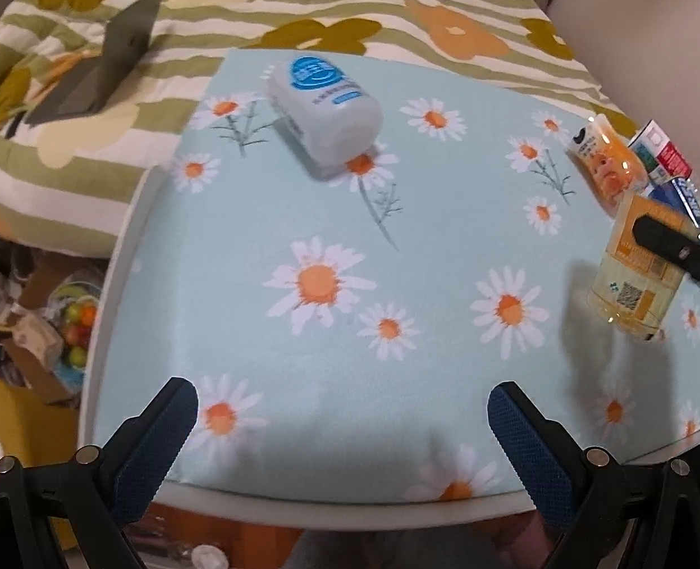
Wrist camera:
Q: Locate a striped floral blanket and estimate the distance from the camera (centimeters). Not visible? Then just say n/a.
A: column 291, row 12, 65.9 cm
Q: how far is it the surface at column 603, row 78 to the surface at column 503, row 145
I need it in centimeters.
A: Roughly 106.4 cm in a straight line.
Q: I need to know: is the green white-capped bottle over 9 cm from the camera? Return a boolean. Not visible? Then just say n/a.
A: n/a
Q: Would you say the table near column 347, row 512 is behind the surface at column 507, row 342, depth-wise, from the camera's view? Return a boolean. Not visible? Then just say n/a.
A: False.
